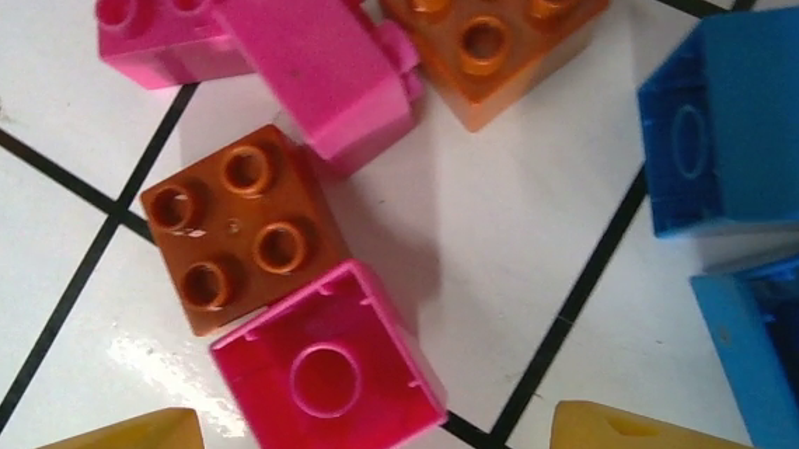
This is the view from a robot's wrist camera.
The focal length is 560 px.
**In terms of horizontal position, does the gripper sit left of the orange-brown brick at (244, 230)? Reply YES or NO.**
NO.

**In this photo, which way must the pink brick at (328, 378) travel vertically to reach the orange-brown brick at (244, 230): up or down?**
Up.

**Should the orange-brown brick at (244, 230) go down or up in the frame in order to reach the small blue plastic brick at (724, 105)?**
Up.

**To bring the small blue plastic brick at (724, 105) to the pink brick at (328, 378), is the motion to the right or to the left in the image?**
Left.

